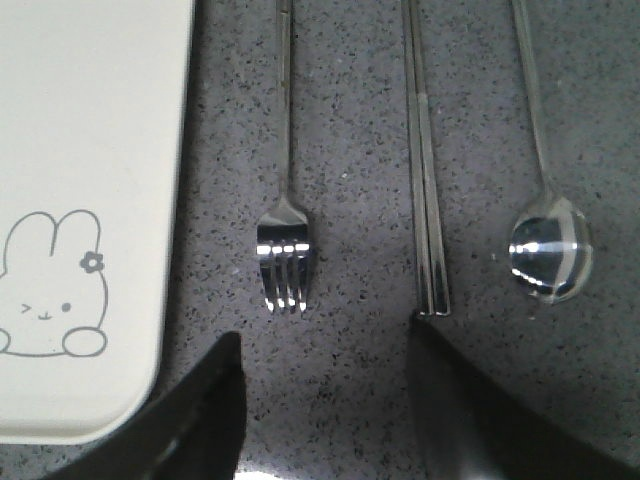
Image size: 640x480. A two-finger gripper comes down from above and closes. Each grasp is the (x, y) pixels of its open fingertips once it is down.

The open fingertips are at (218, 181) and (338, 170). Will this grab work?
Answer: No

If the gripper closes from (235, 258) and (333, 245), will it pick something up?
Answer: Yes

